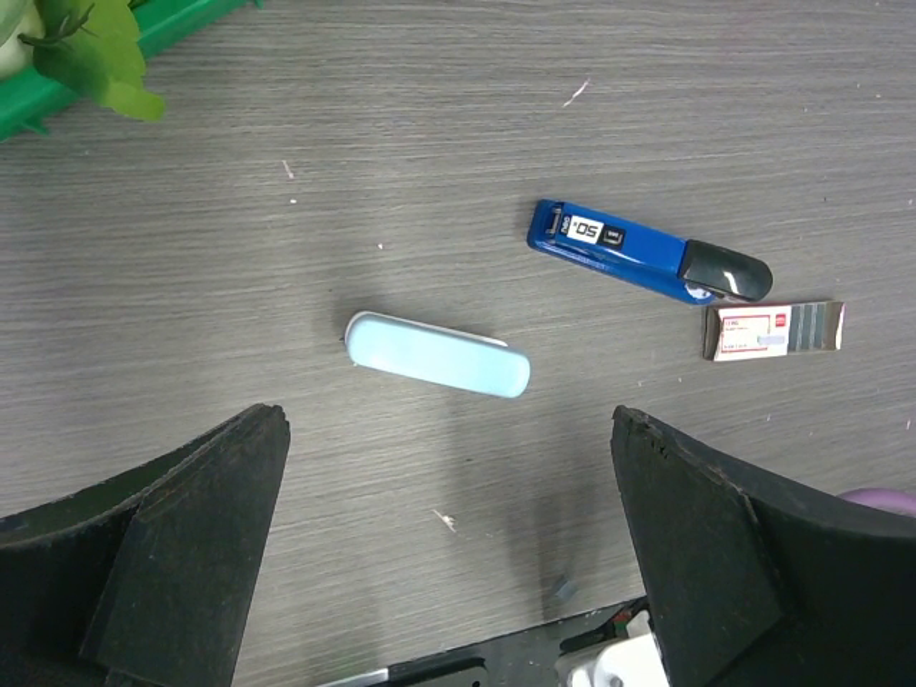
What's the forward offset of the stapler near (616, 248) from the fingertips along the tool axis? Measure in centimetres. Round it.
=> Looks like 18 centimetres.
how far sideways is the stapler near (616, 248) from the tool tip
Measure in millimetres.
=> Roughly 99 millimetres to the right for the stapler near (616, 248).
